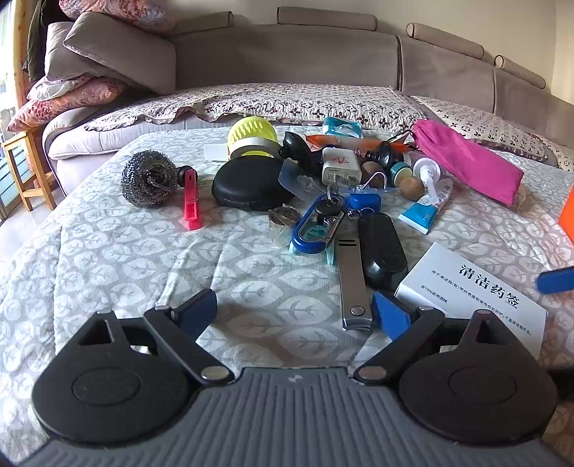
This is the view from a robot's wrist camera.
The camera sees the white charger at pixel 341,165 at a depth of 8.8 in.
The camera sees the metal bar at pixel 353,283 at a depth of 5.7 in.
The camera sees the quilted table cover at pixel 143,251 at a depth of 6.5 in.
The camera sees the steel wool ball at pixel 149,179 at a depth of 7.4 in.
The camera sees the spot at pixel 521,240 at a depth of 7.1 in.
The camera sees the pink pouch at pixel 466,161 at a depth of 9.5 in.
